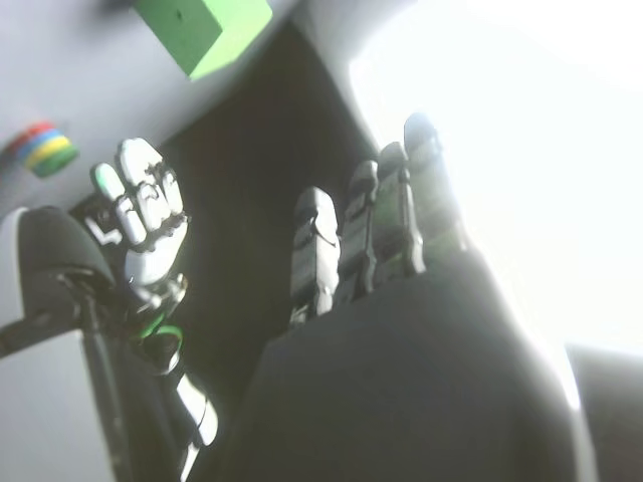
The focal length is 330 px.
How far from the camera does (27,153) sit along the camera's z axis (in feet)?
0.976

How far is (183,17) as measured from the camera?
0.224 meters
